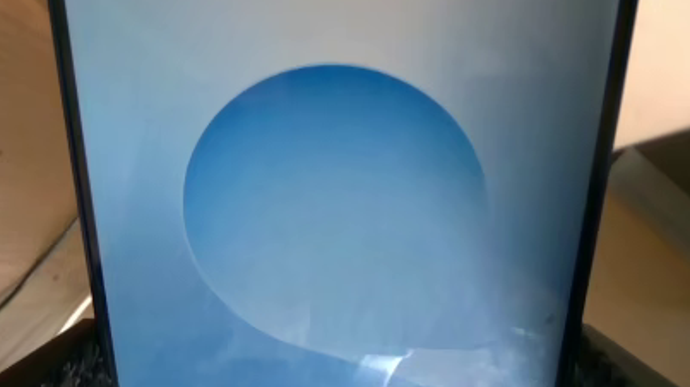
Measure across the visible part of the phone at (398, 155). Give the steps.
Physical size ≈ 7.4 cm
Opposite edges: (72, 155), (608, 155)
Size in pixels = 608 - 72 = 536 px
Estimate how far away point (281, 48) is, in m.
0.072
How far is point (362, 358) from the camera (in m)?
0.086
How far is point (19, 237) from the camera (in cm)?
39.3
